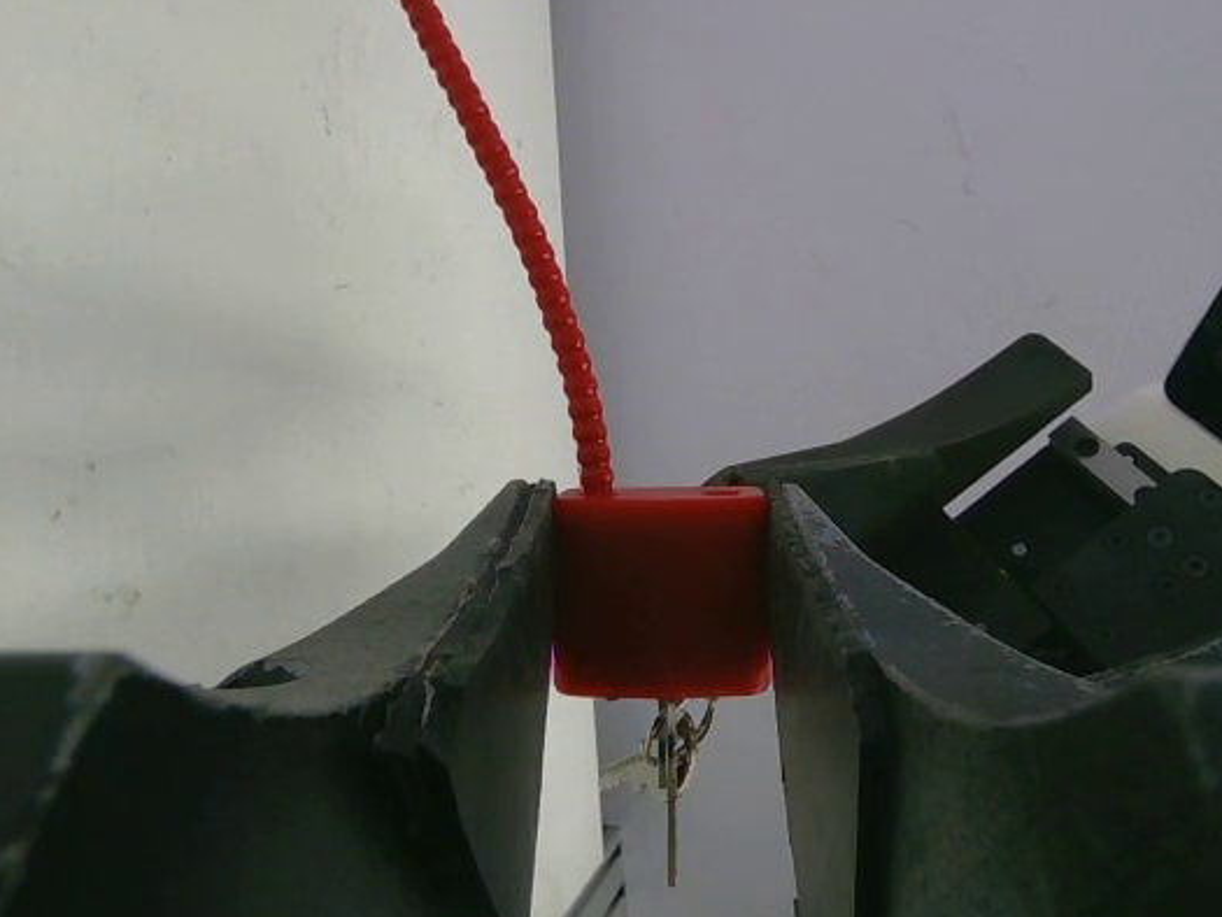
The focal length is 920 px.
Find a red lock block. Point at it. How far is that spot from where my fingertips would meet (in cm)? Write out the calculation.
Where the fingertips would meet: at (665, 504), depth: about 14.9 cm
Red lock block: at (659, 569), depth: about 13.8 cm
Ahead = object depth - fingertip depth = 13.8 - 14.9 = -1.1 cm
Right of the fingertips: about -0.1 cm
Down from the fingertips: about 0.9 cm
Total distance = sqrt(ahead^2 + right^2 + down^2) = sqrt((-1.1)^2 + (-0.1)^2 + 0.9^2) = 1.4 cm
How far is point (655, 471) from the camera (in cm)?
67.7
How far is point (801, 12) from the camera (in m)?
0.678
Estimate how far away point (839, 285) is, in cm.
65.7
